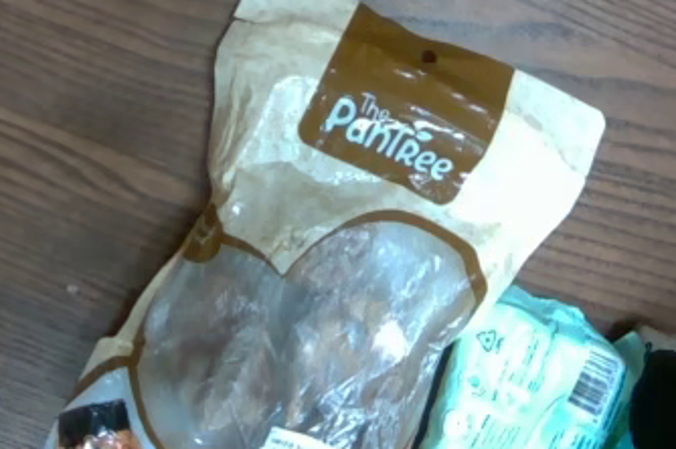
<question>Does the Pantree pouch at column 397, row 154 lie on the left-hand or right-hand side of the gripper? Reply in plain English.</question>
<answer>Relative to my fingers, the Pantree pouch at column 397, row 154 is on my right.</answer>
<question>Please say whether the teal packet at column 519, row 419 lies to the right of the robot's hand. Answer yes or no.</question>
<answer>yes</answer>
<question>what is distance of the teal packet at column 519, row 419 to the camera
Roughly is fine. Reply in plain English.</question>
<answer>The camera is separated from the teal packet at column 519, row 419 by 11 in.</answer>
<question>How far forward, along the gripper's axis, is the Pantree pouch at column 397, row 154 from the tips of the jaws? Roughly is fine. Reply in plain English.</question>
<answer>Along the gripper's pointing direction, the Pantree pouch at column 397, row 154 lies ahead of the fingertips by 6 in.</answer>
